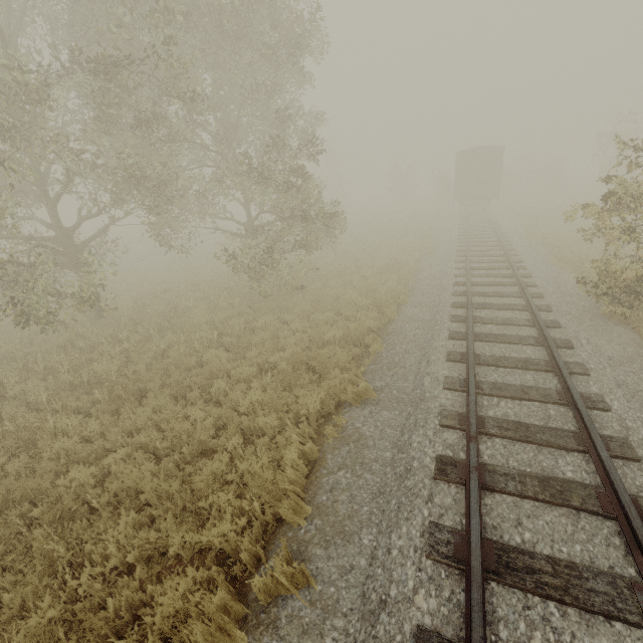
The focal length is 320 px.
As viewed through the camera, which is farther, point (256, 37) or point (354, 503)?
point (256, 37)

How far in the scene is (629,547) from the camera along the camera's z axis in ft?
10.8

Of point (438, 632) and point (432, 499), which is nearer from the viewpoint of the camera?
point (438, 632)

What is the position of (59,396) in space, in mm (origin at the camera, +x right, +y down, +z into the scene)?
(-6261, 1791, 7691)

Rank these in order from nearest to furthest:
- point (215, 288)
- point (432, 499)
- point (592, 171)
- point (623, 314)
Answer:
point (432, 499) < point (623, 314) < point (215, 288) < point (592, 171)

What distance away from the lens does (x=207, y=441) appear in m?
6.15

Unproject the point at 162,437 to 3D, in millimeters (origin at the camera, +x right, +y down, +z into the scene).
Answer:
(-2999, 2185, 6055)

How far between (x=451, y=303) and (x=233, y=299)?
26.2 feet

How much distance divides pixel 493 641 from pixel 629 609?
1.26m

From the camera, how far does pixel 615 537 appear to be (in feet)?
11.3

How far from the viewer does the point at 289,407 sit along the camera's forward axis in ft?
22.3

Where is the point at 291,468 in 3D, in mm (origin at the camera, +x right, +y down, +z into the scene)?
(-479, 2378, 5195)

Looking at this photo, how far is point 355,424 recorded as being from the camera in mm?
5699

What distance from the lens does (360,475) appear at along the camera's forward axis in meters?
4.68

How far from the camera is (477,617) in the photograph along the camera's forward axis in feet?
9.14

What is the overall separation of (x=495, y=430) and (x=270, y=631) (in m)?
3.89

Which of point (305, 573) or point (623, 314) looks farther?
point (623, 314)

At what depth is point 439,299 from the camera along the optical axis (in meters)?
10.4

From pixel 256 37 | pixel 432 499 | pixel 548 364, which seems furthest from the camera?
pixel 256 37

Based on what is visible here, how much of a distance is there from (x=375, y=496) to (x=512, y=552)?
161 centimetres

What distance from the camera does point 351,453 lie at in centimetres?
509
